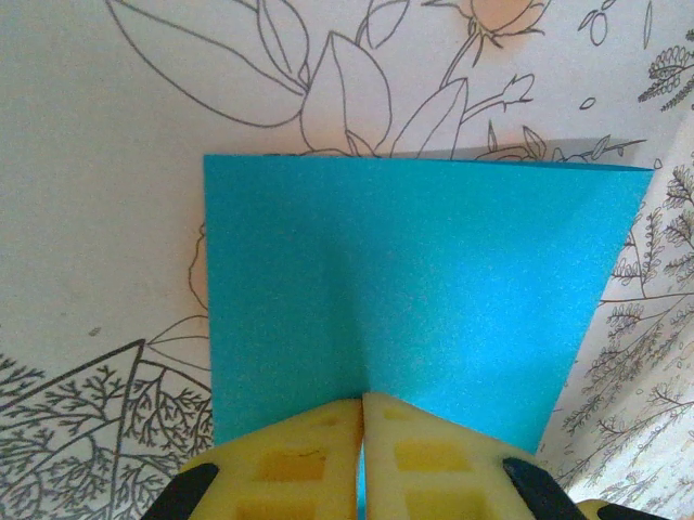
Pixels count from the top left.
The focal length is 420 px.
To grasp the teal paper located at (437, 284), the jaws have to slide right.
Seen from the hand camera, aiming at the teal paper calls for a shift up.
